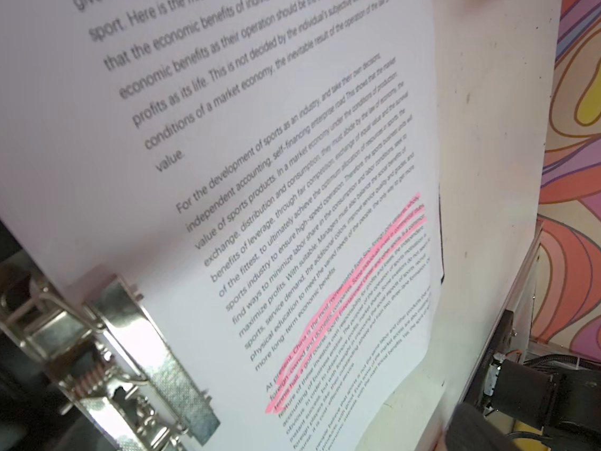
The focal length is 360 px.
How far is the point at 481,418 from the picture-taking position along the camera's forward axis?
0.090 metres

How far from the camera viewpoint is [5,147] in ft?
0.226

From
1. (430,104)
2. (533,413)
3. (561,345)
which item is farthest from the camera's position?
(561,345)

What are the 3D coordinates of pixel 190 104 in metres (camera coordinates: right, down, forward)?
(-0.032, -0.033, 0.101)

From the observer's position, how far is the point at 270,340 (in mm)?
146

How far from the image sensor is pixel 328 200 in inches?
6.33

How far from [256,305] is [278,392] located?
0.046 m

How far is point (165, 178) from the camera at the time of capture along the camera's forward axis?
3.88 inches

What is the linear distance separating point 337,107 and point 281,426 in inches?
5.34

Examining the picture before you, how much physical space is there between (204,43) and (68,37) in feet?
0.121

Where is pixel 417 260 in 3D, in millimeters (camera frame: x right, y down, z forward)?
(78, 22, 253)

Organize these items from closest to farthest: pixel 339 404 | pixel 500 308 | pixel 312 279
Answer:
pixel 312 279, pixel 339 404, pixel 500 308

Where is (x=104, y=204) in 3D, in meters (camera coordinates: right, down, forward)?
(-0.050, -0.005, 0.087)

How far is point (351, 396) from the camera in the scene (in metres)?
0.210

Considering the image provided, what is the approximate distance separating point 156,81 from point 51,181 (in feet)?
0.118

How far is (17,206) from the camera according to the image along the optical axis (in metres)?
0.072

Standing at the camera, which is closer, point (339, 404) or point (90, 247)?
point (90, 247)

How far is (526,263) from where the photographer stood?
61.2 cm

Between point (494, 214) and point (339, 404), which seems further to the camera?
point (494, 214)

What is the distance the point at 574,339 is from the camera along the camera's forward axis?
751mm

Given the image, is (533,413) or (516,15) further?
(533,413)

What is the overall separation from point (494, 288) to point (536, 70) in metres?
0.242

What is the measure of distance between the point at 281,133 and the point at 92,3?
0.069 meters
